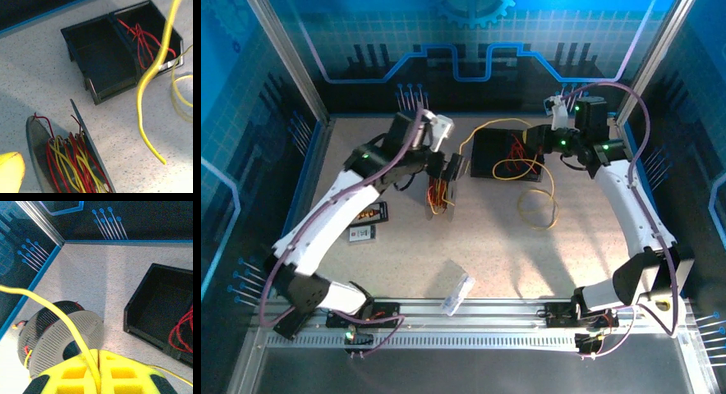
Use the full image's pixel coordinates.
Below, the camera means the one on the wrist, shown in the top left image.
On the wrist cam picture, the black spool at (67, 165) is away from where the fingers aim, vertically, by 4.6 inches down.
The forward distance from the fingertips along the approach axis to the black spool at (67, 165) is 4.1 inches.
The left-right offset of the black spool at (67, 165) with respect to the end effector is 2.4 inches left.
